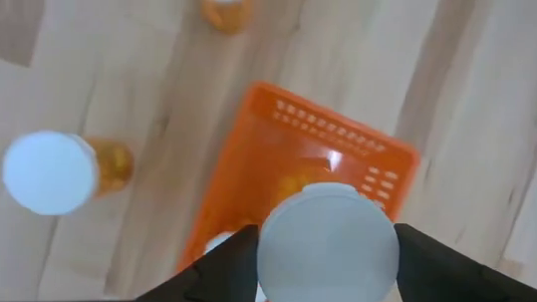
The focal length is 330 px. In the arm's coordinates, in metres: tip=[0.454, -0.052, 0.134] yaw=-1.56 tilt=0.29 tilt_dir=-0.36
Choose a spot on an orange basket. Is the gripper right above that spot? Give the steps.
Orange basket: pixel (290, 135)
Going straight down, the gripper lands at: (324, 236)
Gap right in the image ≈ 0.002 m
Gap up in the image ≈ 0.042 m
Image right, in the arm's axes = (cos(yaw), sin(yaw)) = (cos(-1.56), sin(-1.56)) = (0.011, -1.000)
Image up, in the arm's axes = (-sin(yaw), cos(yaw)) = (1.000, 0.011)
Move = gap right × image right + gap up × image up = 0.002 × (0.011, -1.000) + 0.042 × (1.000, 0.011) = (0.042, -0.002) m
New position = tip + move = (0.454, -0.052) + (0.042, -0.002) = (0.496, -0.054) m
Length of the move = √(0.042² + (-0.002)²) = 0.042 m
Lined up (within 0.02 m)? 0.042 ≥ 0.02, so no
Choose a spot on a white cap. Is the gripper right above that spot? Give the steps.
White cap: pixel (49, 170)
Going straight down, the gripper lands at: (324, 236)
Gap right in the image ≈ -0.132 m
Gap up in the image ≈ 0.018 m
Image right, in the arm's axes = (cos(yaw), sin(yaw)) = (cos(-1.56), sin(-1.56)) = (0.011, -1.000)
Image up, in the arm's axes = (-sin(yaw), cos(yaw)) = (1.000, 0.011)
Move = gap right × image right + gap up × image up = -0.132 × (0.011, -1.000) + 0.018 × (1.000, 0.011) = (0.017, 0.132) m
New position = tip + move = (0.454, -0.052) + (0.017, 0.132) = (0.471, 0.080) m
Length of the move = √(0.017² + 0.132²) = 0.133 m
Lined up (within 0.02 m)? 0.133 ≥ 0.02, so no
